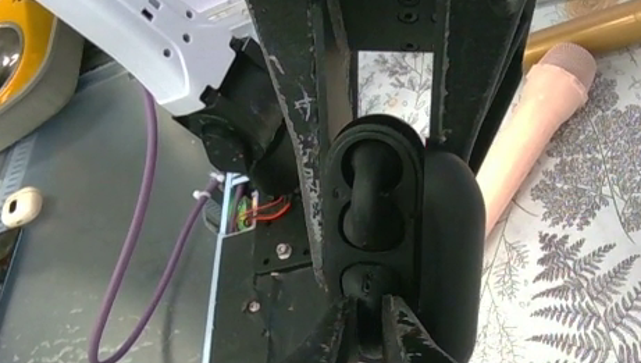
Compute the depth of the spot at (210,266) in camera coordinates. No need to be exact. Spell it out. Twenty-three inches
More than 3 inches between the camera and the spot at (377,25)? Yes
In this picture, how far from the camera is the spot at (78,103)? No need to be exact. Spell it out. Thirty-four inches
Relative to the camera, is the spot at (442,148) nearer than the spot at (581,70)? Yes
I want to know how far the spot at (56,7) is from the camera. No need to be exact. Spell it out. Sixteen inches
